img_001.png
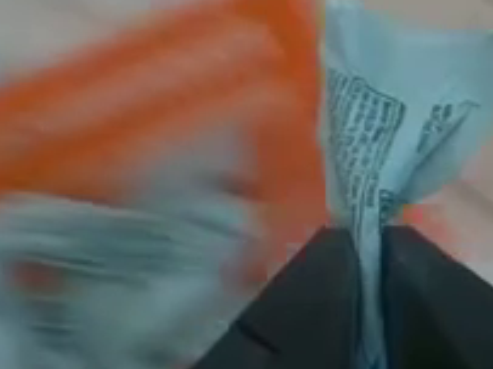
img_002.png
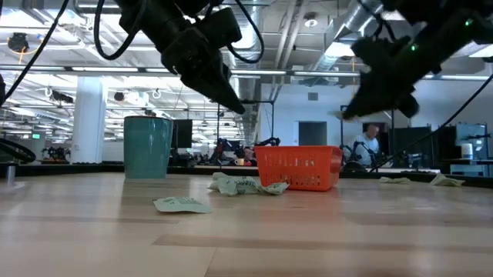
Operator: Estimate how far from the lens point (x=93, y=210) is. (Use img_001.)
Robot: I'd estimate 0.24 m.
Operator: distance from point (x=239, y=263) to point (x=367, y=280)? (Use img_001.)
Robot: My estimate is 0.13 m.
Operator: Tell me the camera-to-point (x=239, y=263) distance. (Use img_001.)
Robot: It's about 0.23 m away.
